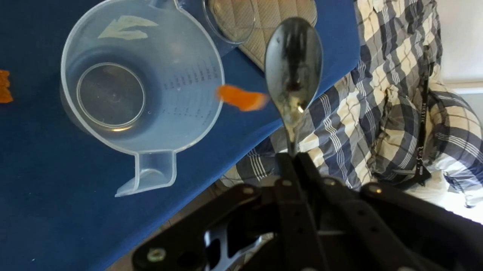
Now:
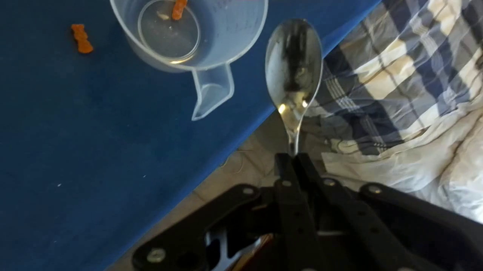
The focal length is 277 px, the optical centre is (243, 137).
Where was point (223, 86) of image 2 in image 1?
[164, 174]
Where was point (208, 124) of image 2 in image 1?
[131, 201]
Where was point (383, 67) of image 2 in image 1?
hidden
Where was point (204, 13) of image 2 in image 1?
[153, 87]
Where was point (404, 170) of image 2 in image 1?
hidden
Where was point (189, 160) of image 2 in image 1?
[99, 240]
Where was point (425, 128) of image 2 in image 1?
hidden
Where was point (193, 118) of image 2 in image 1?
[117, 194]
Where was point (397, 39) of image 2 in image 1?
[313, 133]
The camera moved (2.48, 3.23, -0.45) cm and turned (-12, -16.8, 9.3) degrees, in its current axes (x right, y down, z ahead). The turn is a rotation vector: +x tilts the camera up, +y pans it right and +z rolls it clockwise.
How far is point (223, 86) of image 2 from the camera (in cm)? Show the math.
Match in image 1: (164, 174)
Lens distortion: small
Without the rotation = (164, 174) rotated by (12, 16.8, -9.3) degrees = (250, 121)
Disparity in y = 121 - 86 = 35 px
Pixels from centre = 121 - 137 = -16 px
Depth = (focal length × move down - pixels from centre × move ahead) / disparity = (277 × 3.23 - (-16) × (-0.45)) / 35 = (894.71 - 7.2) / 35 = 887.51 / 35 = 25.4 cm
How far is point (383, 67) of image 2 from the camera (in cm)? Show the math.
Match in image 1: hidden, so can't triangulate
Depth ≈ 86.1 cm
